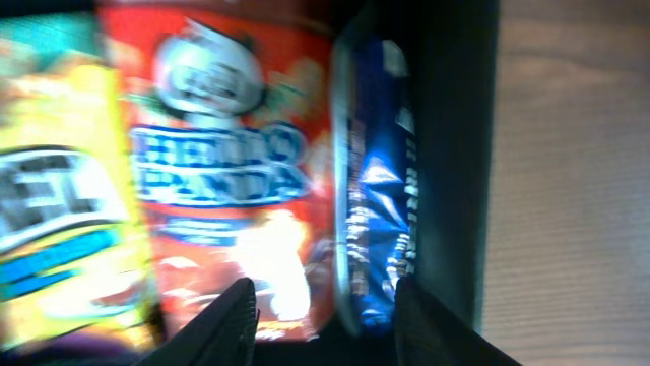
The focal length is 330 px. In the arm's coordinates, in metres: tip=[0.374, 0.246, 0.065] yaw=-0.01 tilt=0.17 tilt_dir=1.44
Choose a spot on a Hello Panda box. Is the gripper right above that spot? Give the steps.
Hello Panda box: at (221, 61)
Spot straight below the gripper: (320, 255)
Error right in the picture ≈ -0.030 m
Error up in the picture ≈ 0.068 m
Picture right, in the arm's axes = (cos(yaw), sin(yaw)) = (cos(-0.01), sin(-0.01)) = (1.000, -0.010)
Picture up, in the arm's axes = (-sin(yaw), cos(yaw)) = (0.010, 1.000)
Move = error right * picture right + error up * picture up = -0.030 * (1.000, -0.010) + 0.068 * (0.010, 1.000) = (-0.029, 0.068) m
New position = tip + move = (0.374, 0.246) + (-0.029, 0.068) = (0.345, 0.314) m
Length of the move = sqrt((-0.029)^2 + 0.068^2) = 0.074 m
Lined up (within 0.02 m)? 0.074 >= 0.02, so no
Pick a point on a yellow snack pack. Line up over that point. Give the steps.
Yellow snack pack: at (73, 232)
Spot straight below the gripper: (320, 255)
Error right in the picture ≈ -0.093 m
Error up in the picture ≈ 0.008 m
Picture right, in the arm's axes = (cos(yaw), sin(yaw)) = (cos(-0.01), sin(-0.01)) = (1.000, -0.010)
Picture up, in the arm's axes = (-sin(yaw), cos(yaw)) = (0.010, 1.000)
Move = error right * picture right + error up * picture up = -0.093 * (1.000, -0.010) + 0.008 * (0.010, 1.000) = (-0.093, 0.009) m
New position = tip + move = (0.374, 0.246) + (-0.093, 0.009) = (0.281, 0.255) m
Length of the move = sqrt((-0.093)^2 + 0.009^2) = 0.093 m
Already lined up (within 0.02 m)? 0.093 >= 0.02, so no
